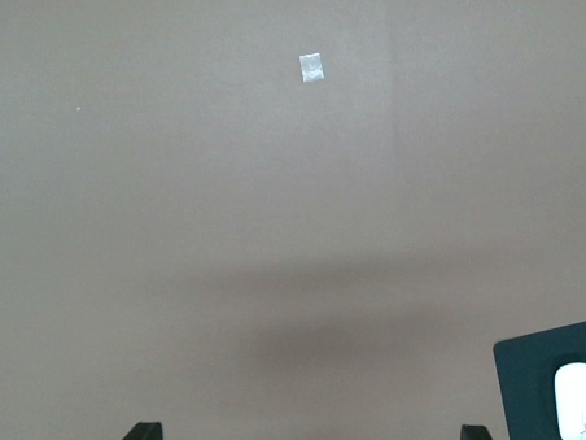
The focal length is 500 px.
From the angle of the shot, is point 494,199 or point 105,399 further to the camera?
point 105,399

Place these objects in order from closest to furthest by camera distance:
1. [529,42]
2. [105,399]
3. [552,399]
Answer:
[529,42], [552,399], [105,399]

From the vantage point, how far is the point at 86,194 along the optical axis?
0.642 meters

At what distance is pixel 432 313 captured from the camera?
24.48 inches

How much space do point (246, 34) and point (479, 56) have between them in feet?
0.888

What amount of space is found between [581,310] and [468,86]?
319 millimetres

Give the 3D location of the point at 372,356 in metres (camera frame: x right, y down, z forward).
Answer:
(0.104, 0.177, 0.637)

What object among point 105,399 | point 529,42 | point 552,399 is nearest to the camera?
point 529,42

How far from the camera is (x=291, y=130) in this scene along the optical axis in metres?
0.609

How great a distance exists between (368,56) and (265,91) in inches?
5.04

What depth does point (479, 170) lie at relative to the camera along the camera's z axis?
23.35 inches

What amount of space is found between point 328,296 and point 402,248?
0.364 ft

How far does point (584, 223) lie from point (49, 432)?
750 mm

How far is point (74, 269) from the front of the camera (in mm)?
657

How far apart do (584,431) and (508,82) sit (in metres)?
0.457

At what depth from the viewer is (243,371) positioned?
0.656 metres

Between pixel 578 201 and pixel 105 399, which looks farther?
pixel 105 399

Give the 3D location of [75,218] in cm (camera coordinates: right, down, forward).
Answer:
(-26.6, -0.1, 64.8)

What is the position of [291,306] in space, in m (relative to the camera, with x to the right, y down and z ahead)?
(-0.002, 0.111, 0.638)

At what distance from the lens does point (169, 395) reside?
0.670 m

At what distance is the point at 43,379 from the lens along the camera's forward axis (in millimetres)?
683

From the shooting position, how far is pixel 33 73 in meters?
0.628
